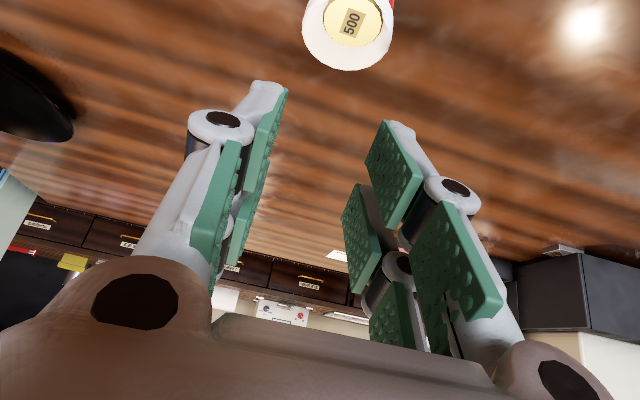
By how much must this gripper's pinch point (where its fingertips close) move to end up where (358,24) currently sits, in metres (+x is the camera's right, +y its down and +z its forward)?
(0.018, -0.069, 0.020)

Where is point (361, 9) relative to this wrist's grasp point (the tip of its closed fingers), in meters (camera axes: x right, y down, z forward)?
(0.018, -0.072, 0.014)

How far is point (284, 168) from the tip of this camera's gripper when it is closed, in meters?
0.26

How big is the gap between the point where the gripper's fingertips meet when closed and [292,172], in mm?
265

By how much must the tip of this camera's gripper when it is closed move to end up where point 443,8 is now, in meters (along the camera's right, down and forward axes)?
(0.068, -0.097, 0.058)

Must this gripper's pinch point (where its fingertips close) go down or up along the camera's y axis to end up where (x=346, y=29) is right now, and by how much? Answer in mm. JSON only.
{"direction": "up", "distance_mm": 69}

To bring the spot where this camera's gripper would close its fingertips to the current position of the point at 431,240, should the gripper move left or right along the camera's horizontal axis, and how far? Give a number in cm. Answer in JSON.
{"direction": "right", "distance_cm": 2.9}

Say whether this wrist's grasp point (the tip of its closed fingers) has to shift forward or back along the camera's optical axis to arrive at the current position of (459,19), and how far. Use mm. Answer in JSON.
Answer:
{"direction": "forward", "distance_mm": 63}

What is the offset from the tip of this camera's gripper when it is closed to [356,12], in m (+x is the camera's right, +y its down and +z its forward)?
(0.016, -0.072, 0.015)

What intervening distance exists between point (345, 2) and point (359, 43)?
0.02 metres

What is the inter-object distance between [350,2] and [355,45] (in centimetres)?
2.1

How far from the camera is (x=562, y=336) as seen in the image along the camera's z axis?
436mm

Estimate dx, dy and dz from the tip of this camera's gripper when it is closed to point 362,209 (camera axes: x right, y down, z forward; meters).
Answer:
(0.017, 0.011, 0.003)

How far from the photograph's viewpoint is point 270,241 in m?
0.67

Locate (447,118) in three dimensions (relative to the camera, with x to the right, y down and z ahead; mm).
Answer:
(99, -63, 266)

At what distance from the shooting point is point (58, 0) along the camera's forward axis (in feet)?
0.75

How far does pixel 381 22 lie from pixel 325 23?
24 mm

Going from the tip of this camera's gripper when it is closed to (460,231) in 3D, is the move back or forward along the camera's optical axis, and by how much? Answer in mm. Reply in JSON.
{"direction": "back", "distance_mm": 53}

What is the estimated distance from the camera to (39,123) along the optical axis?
0.38 metres

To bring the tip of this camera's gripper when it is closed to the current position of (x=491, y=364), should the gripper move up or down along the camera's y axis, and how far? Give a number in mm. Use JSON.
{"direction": "down", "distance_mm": 33}
